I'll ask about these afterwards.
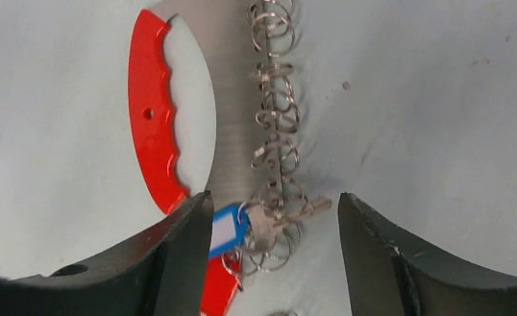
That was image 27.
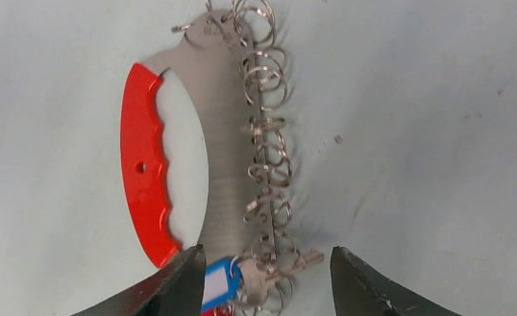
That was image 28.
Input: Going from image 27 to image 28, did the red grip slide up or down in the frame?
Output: down
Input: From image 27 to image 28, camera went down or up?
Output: up
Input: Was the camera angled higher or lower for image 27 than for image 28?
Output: lower
